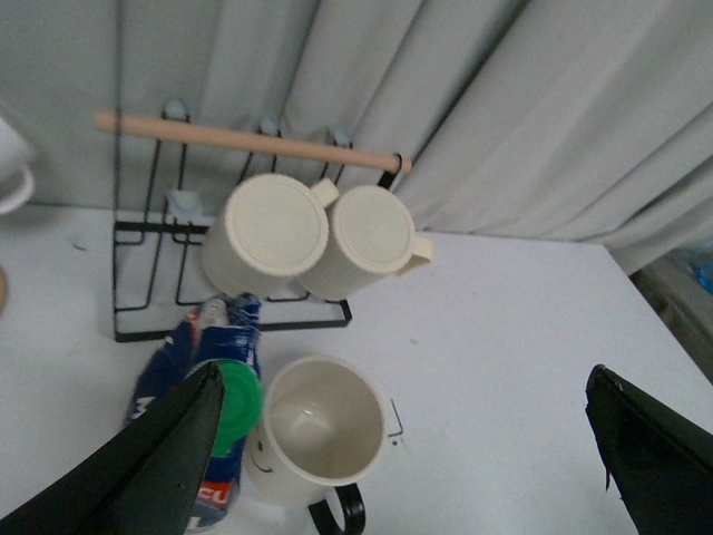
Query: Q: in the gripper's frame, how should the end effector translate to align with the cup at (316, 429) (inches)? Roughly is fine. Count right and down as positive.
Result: [-2, 9]
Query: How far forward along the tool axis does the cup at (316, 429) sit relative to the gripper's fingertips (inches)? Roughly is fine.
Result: 7
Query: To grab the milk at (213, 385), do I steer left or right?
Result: left
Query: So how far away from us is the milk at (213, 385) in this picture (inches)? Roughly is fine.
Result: 4
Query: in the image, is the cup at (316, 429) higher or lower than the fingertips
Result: lower
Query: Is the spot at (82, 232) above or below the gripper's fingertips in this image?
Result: above
